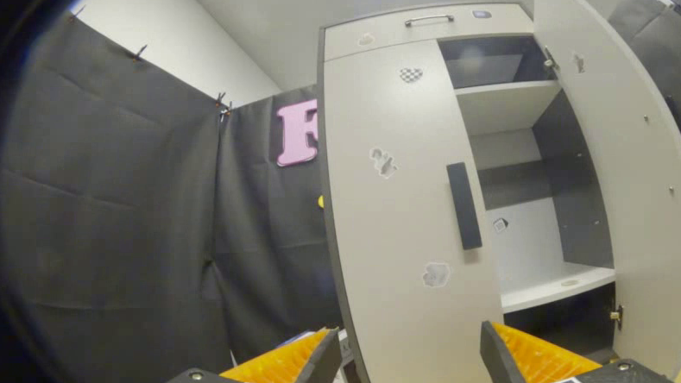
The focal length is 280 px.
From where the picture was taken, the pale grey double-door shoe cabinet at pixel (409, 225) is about 43.1 centimetres away.
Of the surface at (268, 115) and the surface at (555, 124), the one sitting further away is the surface at (268, 115).
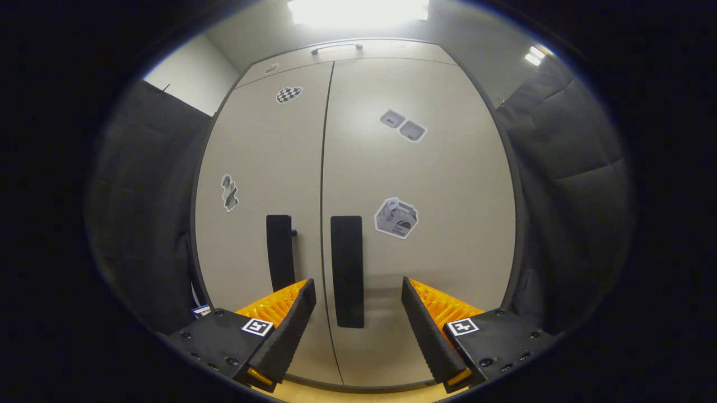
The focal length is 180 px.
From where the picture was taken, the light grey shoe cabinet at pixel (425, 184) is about 19.4 centimetres away.
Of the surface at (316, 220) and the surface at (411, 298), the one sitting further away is the surface at (316, 220).
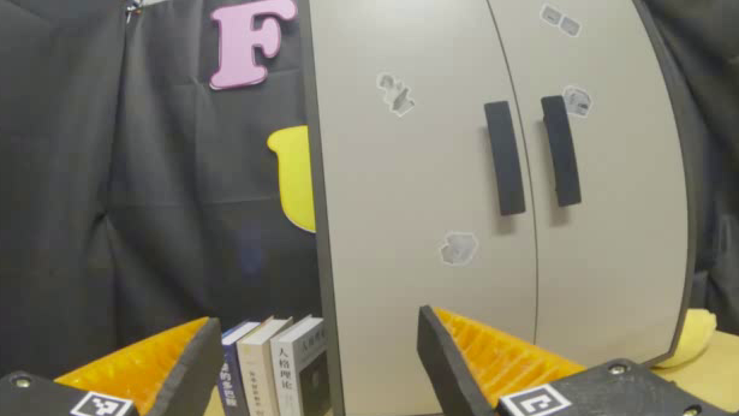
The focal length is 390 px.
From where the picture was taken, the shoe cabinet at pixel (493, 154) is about 42.4 centimetres away.
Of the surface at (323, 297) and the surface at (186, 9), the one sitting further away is the surface at (186, 9).
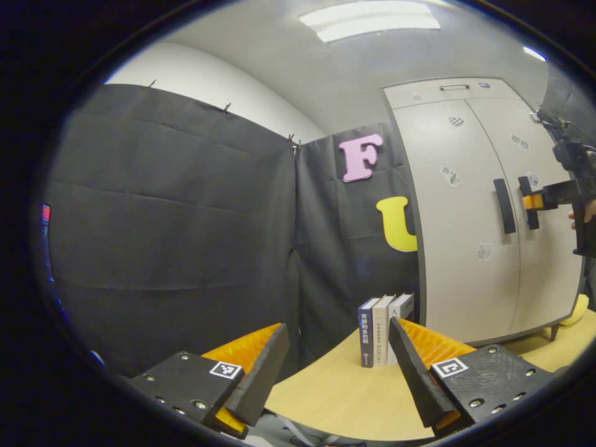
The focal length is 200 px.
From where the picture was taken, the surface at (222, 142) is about 92.2 centimetres away.
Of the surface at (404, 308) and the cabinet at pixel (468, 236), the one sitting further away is the surface at (404, 308).
